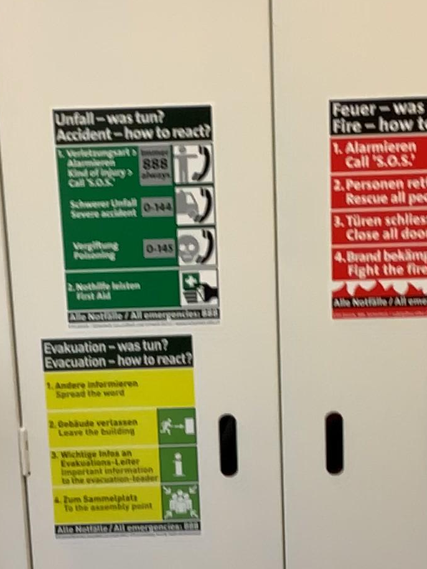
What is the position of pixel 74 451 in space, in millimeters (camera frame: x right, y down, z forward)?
(-186, 223, 1358)

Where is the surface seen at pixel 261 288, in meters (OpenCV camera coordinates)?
(0.06, 0.00, 1.29)

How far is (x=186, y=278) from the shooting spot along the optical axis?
4.24 feet

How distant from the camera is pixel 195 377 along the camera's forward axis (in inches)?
52.2

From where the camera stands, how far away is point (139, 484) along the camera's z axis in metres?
1.37

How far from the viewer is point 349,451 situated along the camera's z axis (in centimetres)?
134

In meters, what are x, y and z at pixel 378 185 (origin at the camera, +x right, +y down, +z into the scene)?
(0.21, -0.13, 1.25)

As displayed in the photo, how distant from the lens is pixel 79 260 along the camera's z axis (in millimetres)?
1294

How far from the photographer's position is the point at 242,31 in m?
1.21

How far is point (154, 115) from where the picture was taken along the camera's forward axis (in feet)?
4.07

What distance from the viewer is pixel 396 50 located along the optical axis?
47.7 inches

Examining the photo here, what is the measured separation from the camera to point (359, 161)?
49.2 inches
